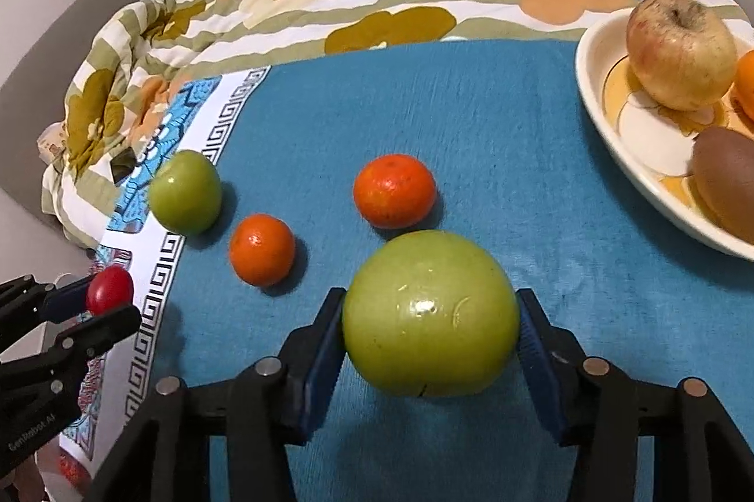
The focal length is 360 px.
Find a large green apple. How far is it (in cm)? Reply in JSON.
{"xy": [429, 320], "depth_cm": 8.8}
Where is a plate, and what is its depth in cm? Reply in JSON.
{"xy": [648, 137], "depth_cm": 17.1}
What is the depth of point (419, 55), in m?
0.25
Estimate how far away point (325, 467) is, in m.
0.12
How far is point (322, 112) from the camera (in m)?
0.24
